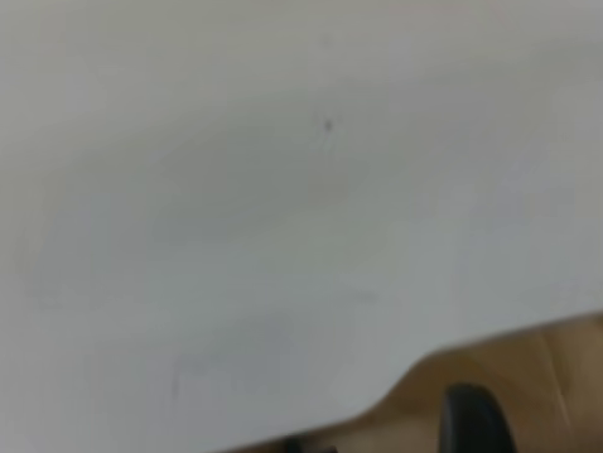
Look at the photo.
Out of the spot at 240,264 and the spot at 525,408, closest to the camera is the spot at 240,264.
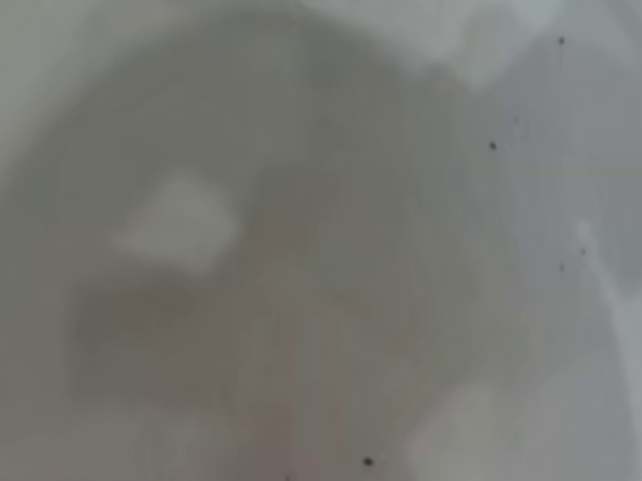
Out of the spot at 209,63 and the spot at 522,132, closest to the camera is the spot at 209,63.
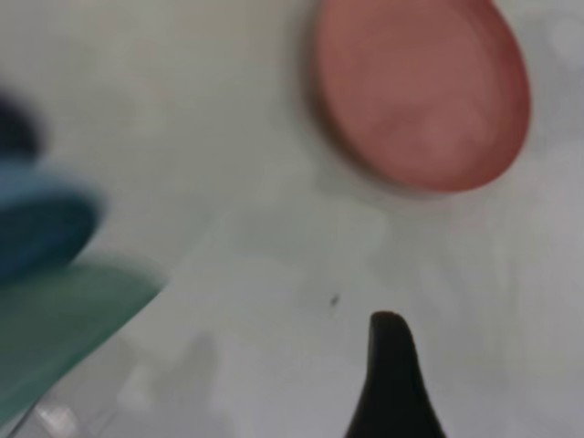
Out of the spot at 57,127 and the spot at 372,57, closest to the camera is the spot at 57,127.
